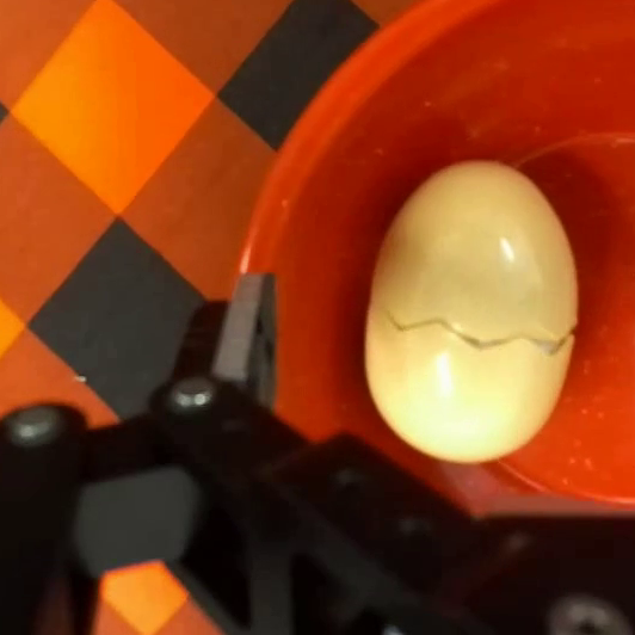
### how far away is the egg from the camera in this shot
about 169 millimeters

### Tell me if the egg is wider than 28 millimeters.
yes

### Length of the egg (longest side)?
about 61 millimeters

